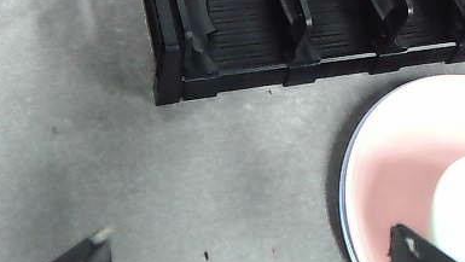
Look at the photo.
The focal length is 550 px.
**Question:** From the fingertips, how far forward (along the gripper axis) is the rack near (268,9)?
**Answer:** about 30.5 cm

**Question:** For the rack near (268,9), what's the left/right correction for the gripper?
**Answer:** right by 1.1 cm

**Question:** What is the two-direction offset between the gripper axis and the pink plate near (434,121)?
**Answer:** right by 13.4 cm / down by 7.8 cm

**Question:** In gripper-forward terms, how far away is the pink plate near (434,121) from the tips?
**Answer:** about 27.5 cm

